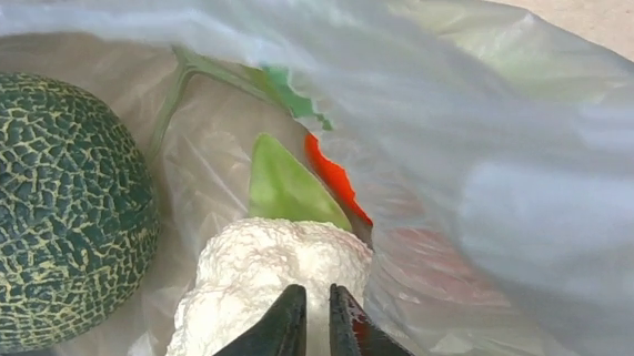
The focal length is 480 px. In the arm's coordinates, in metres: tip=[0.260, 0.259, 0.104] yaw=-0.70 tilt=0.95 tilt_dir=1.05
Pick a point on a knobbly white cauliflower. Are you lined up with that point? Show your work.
Knobbly white cauliflower: at (272, 263)
Going straight down, the gripper lands at: (327, 298)
Error right in the image ~ -0.020 m
Error up in the image ~ 0.011 m
Image right, in the arm's axes = (cos(yaw), sin(yaw)) = (cos(-0.70), sin(-0.70)) = (0.765, -0.644)
Image up, in the arm's axes = (-sin(yaw), cos(yaw)) = (0.644, 0.765)
Move = error right * image right + error up * image up = -0.020 * (0.765, -0.644) + 0.011 * (0.644, 0.765) = (-0.008, 0.021) m
Goal = tip + move = (0.260, 0.259) + (-0.008, 0.021) = (0.252, 0.280) m
Distance to move = sqrt((-0.008)**2 + 0.021**2) = 0.022 m
Lined up (within 0.02 m)? 0.022 >= 0.02, so no
